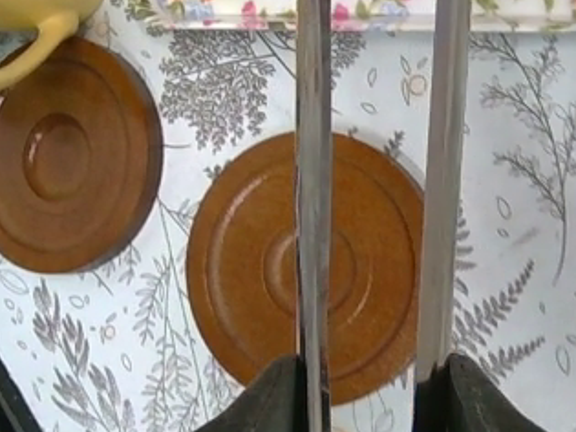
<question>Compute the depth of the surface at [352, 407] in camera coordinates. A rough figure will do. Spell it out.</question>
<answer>twenty-eight centimetres</answer>
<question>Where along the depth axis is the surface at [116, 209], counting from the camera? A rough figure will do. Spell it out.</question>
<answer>thirty-three centimetres</answer>
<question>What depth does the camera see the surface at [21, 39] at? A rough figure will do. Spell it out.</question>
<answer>thirty-seven centimetres</answer>
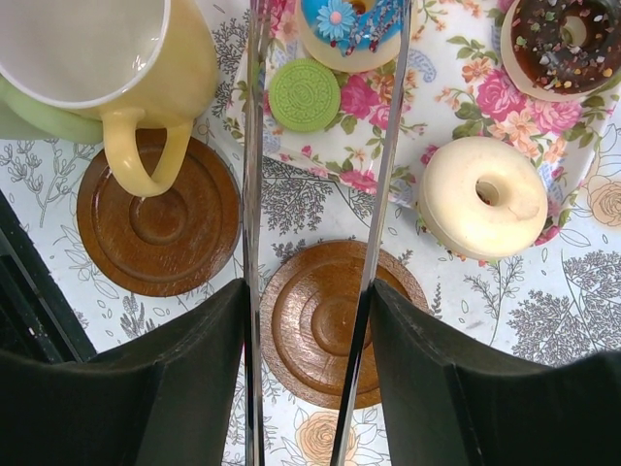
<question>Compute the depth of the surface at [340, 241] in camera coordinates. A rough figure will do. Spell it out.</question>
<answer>twenty-four centimetres</answer>
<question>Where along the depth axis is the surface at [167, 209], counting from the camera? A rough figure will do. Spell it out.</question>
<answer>twenty-five centimetres</answer>
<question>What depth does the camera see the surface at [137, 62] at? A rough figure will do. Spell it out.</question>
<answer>twenty-two centimetres</answer>
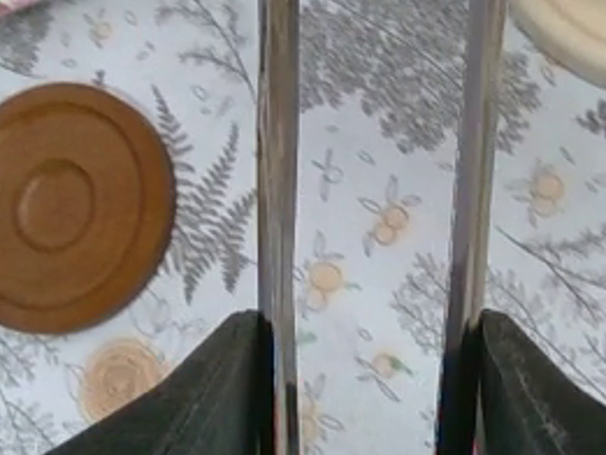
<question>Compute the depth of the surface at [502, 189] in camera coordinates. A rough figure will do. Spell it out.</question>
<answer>thirty-five centimetres</answer>
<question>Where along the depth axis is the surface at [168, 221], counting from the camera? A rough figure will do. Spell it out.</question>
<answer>thirty-nine centimetres</answer>
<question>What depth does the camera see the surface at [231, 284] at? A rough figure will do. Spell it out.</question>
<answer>thirty-eight centimetres</answer>
